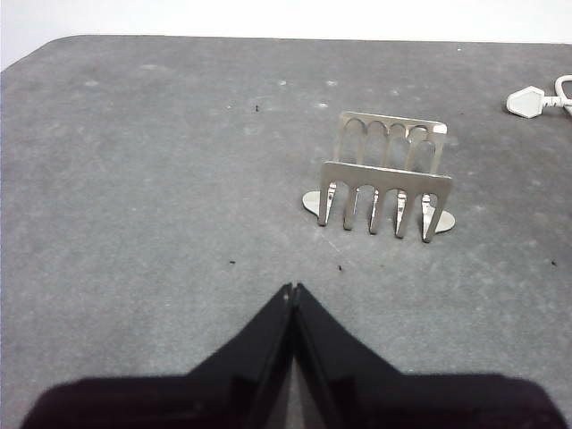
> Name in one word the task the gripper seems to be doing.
Reaching
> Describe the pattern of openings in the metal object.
Row of rounded-top slots
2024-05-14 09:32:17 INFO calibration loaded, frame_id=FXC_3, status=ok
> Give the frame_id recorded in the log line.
FXC_3
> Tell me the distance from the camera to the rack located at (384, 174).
about 26.7cm
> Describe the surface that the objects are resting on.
Dark grey tabletop
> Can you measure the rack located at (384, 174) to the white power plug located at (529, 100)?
about 29.0cm
